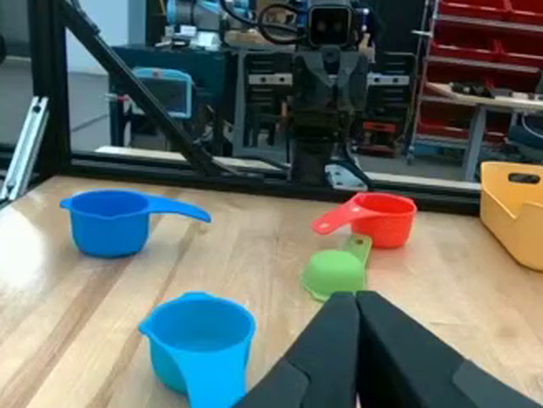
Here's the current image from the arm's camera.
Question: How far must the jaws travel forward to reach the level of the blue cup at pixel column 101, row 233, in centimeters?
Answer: 37

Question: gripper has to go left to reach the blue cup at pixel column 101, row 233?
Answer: Yes

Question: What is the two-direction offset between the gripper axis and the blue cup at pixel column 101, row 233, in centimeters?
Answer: left: 20, then down: 13

